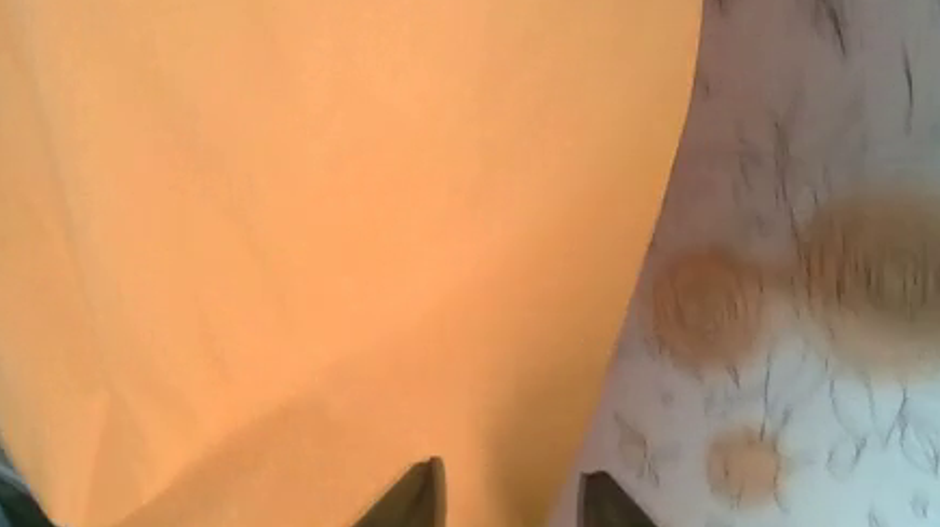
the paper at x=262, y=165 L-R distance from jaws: 2.7 in to the left.
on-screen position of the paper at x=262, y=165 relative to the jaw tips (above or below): Above.
